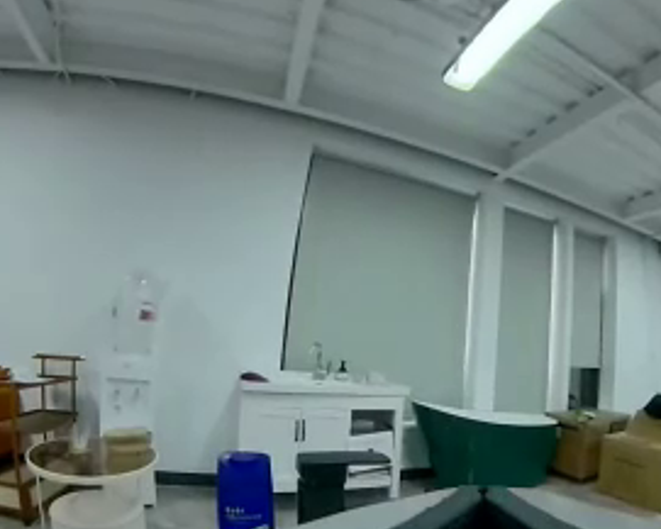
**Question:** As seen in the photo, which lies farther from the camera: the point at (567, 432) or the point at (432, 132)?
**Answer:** The point at (432, 132).

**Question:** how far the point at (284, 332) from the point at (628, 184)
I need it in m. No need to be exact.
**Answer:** 3.6 metres.

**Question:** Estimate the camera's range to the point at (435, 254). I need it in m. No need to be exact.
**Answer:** 3.2 metres.

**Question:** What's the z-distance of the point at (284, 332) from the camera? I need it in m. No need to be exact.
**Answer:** 2.8 metres.

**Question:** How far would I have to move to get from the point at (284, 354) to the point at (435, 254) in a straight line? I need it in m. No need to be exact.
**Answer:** 1.5 metres.

